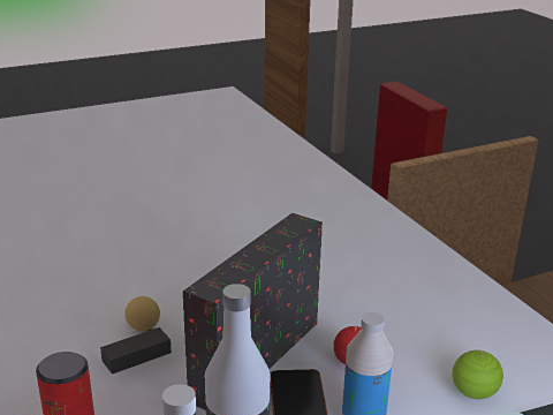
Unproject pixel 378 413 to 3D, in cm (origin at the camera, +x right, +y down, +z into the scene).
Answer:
(14.0, 28.3, 109.9)

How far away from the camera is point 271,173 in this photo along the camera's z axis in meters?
1.884

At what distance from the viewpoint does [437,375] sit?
1.232 m

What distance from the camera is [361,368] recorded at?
3.487ft

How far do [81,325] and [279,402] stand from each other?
381 millimetres

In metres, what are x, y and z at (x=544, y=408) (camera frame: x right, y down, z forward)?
(0.388, 0.291, 1.154)

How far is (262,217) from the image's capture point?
1.689 metres

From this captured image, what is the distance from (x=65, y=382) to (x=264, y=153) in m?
1.052

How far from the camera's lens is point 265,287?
3.797 feet

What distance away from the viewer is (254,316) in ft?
3.774

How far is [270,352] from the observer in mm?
1225

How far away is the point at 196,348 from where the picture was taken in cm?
110.9

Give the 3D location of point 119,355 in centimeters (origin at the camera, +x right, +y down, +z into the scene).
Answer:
(-23.8, 22.4, 122.1)

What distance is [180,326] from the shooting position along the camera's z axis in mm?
1336
